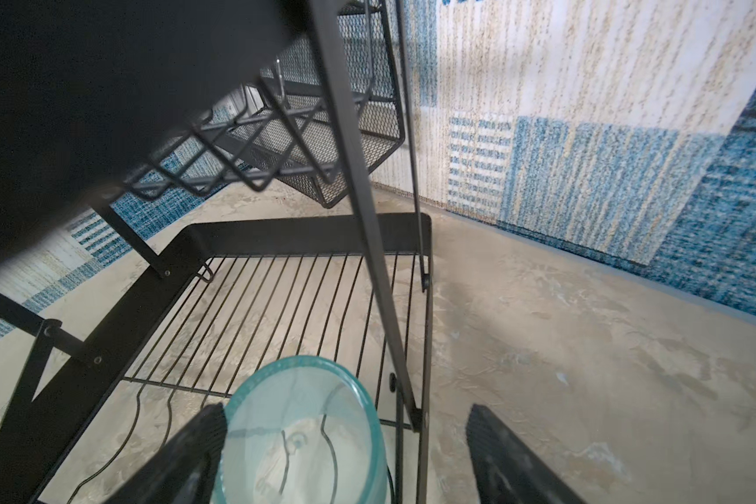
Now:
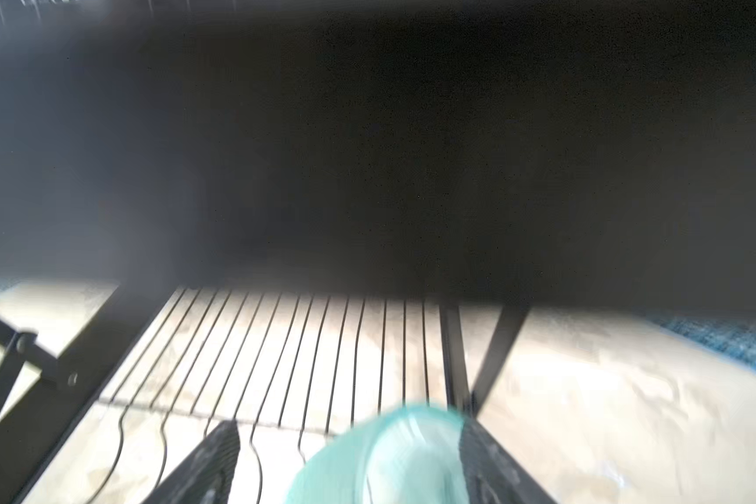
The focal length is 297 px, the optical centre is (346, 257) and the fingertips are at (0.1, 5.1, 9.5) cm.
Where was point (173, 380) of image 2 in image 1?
[182, 359]
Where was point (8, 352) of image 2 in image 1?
[38, 337]
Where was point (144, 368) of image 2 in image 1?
[160, 349]
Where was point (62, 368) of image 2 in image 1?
[88, 349]
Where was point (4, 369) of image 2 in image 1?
[36, 351]
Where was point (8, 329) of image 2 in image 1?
[37, 319]
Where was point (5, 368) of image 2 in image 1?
[37, 350]
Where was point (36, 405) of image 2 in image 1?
[72, 381]
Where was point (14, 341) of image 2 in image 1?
[42, 327]
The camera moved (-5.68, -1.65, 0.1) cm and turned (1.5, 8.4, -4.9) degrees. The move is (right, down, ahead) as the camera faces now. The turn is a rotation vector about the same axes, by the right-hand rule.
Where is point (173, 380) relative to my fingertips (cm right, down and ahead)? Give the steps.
Match in image 1: (182, 359)
Lens distortion: small
Without the rotation = (182, 359) rotated by (-1.5, -8.4, 4.9) degrees = (108, 361)
Disparity in x = 108 − 173 = -65 px
Pixels from centre = 108 − 346 = -238 px
Depth = (focal length × move right − pixels from centre × move ahead) ÷ disparity = (297 × (-5.68) − (-238) × 0.1) ÷ (-65) = (-1686.96 − (-23.8)) ÷ (-65) = -1663.16 ÷ (-65) = 25.6 cm
Right of the camera ≈ -14.9 cm
Down from the camera ≈ 9.9 cm
Offset = (right, down, depth) − fingertips = (-14.9, 9.9, 25.6) − (0.1, 5.1, 9.5) = (-15.0, 4.8, 16.1) cm
Would the fingertips close on that exact spot? no
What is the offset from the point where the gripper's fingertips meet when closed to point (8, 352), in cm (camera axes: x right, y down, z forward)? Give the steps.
Match in image 1: (38, 337)
Lens distortion: small
Without the rotation = (38, 337) rotated by (-1.5, -8.4, 4.9) degrees = (-80, 328)
Disparity in x = -80 − 8 = -88 px
Pixels from centre = -80 − 346 = -426 px
Depth = (focal length × move right − pixels from centre × move ahead) ÷ disparity = (297 × (-5.68) − (-426) × 0.1) ÷ (-88) = (-1686.96 − (-42.6)) ÷ (-88) = -1644.36 ÷ (-88) = 18.7 cm
Right of the camera ≈ -21.4 cm
Down from the camera ≈ 5.6 cm
Offset = (right, down, depth) − fingertips = (-21.4, 5.6, 18.7) − (0.1, 5.1, 9.5) = (-21.5, 0.5, 9.2) cm
Would the fingertips close on that exact spot? no
